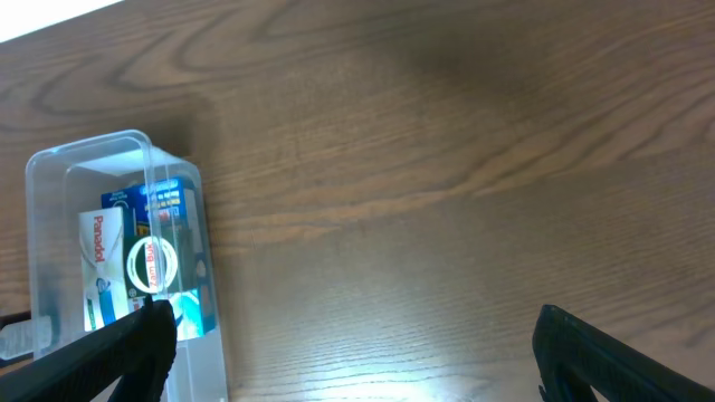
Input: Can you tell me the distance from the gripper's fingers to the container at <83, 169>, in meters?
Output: 0.412 meters
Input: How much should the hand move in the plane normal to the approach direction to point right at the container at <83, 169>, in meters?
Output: left by 0.290 meters / down by 0.058 meters
